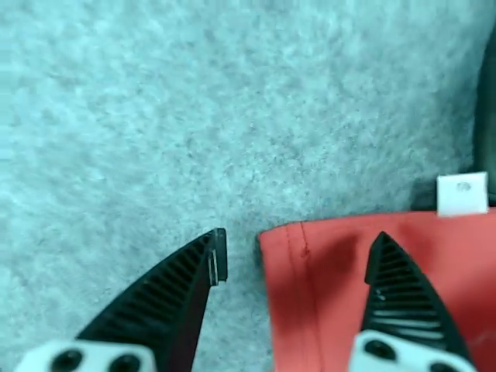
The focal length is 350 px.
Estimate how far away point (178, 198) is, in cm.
13.4
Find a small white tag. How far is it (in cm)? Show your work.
Pixel: (462, 194)
Endpoints: (462, 173), (462, 214)
Size in the image = 214 - 173 = 41 px
True size ≈ 1.5 cm
Distance from the camera = focal length × true size / size in the image = 350 × 1.5 / 41 = 12.8 cm
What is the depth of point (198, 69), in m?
0.116
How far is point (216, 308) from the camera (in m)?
0.154
